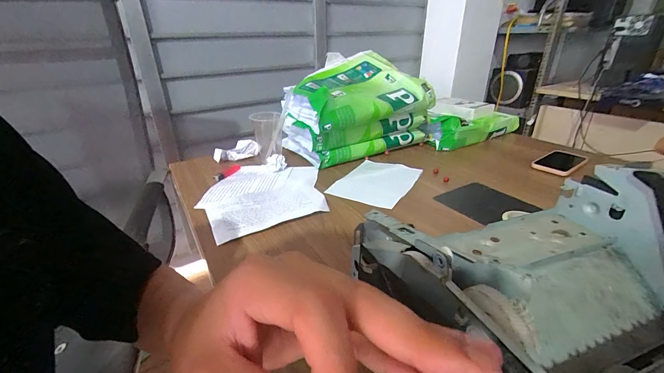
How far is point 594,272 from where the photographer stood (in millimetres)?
313

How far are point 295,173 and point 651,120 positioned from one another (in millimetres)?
1674

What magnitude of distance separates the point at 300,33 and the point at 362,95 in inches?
30.09

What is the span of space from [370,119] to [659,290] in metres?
0.54

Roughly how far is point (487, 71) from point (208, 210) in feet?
7.18

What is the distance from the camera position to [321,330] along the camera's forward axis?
0.10m

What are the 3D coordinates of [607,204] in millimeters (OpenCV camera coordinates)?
(308, 21, 340)

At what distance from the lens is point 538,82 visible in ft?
5.47

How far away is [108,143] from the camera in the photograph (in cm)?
74.8

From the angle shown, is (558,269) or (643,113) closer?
(558,269)

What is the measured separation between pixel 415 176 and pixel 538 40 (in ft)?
5.52

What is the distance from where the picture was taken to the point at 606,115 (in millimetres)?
1470

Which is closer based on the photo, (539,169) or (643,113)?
(539,169)

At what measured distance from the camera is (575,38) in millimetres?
1828

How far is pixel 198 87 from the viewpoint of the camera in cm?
124.4

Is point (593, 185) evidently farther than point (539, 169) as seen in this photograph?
No

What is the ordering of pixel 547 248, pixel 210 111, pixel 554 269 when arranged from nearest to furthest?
pixel 554 269 < pixel 547 248 < pixel 210 111

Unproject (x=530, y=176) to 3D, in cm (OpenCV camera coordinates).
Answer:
(44.6, -2.3, 68.2)

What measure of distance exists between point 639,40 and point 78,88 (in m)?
2.33

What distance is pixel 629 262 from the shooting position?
0.33m

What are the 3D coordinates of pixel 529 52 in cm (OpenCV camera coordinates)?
(116.6, -79.0, 179.7)

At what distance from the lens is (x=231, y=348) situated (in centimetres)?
12.9

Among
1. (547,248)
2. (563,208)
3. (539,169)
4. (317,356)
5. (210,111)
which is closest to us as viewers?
(317,356)
